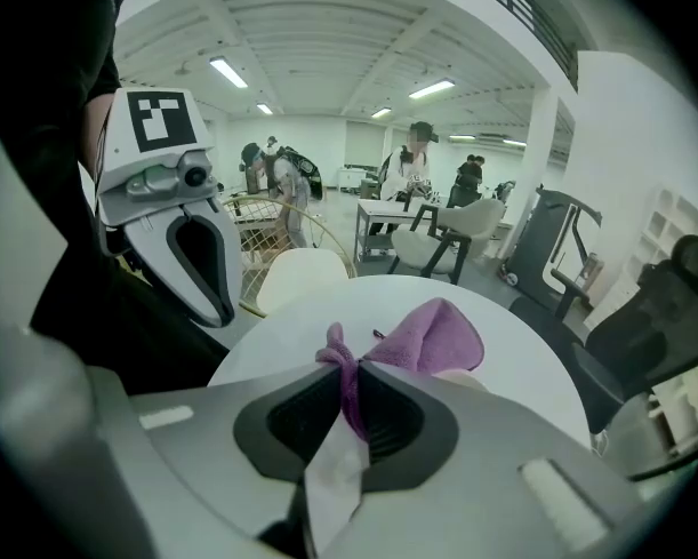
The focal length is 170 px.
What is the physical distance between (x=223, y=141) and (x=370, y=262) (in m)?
5.78

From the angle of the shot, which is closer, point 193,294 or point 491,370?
point 193,294

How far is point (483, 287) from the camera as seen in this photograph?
1.47 meters

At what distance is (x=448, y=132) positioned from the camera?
3590 millimetres

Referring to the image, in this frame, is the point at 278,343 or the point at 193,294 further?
the point at 278,343

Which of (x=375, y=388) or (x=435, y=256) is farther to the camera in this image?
(x=435, y=256)

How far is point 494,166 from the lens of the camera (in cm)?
296.7

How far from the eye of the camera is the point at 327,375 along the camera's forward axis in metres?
0.09

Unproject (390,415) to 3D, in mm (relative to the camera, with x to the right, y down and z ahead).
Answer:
(20, 67, 72)

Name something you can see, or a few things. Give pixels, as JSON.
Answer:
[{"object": "purple cloth", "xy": [433, 332]}]

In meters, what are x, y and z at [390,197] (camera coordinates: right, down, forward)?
(0.410, -0.821, 1.610)

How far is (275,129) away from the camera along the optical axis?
4.02 m

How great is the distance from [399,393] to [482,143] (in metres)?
5.69

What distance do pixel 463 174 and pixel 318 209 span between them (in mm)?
3027

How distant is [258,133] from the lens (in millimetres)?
3861

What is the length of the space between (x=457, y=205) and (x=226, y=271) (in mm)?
3301

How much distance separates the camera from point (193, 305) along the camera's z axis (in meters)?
0.10

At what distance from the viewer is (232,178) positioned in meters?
4.34
